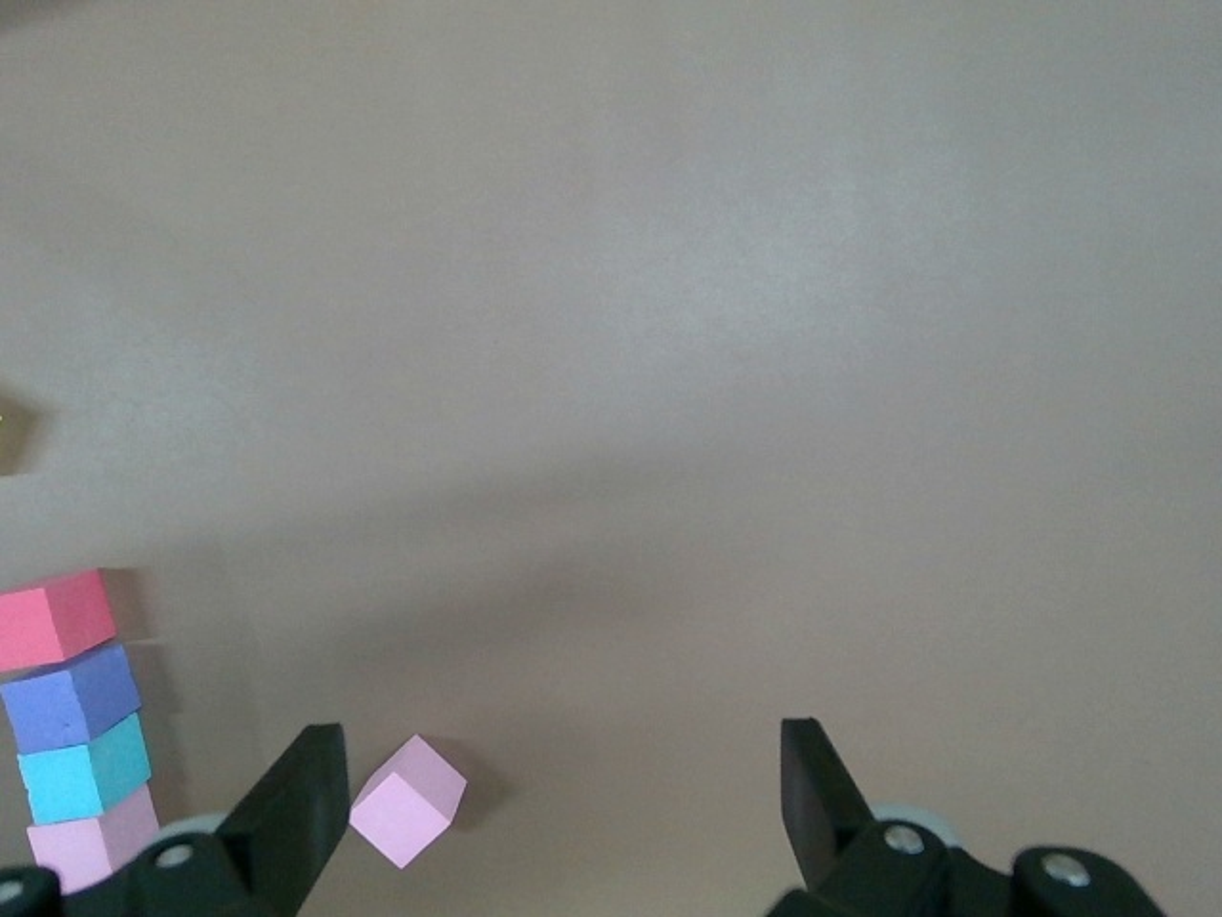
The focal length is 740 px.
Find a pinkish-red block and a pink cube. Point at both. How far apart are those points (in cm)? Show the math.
Pinkish-red block: pixel (52, 619), depth ≈ 56.5 cm
Pink cube: pixel (405, 807), depth ≈ 57.1 cm
Gap in the image plane ≈ 30.9 cm
Depth gap = 57.1 − 56.5 = 0.6 cm
Straight-line distance = √(gap in the image plane² + depth gap²) = √(30.9² + 0.6²) = 30.9 cm
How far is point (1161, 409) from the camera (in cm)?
56.6
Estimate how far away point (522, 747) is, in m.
0.63
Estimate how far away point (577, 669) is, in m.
0.62
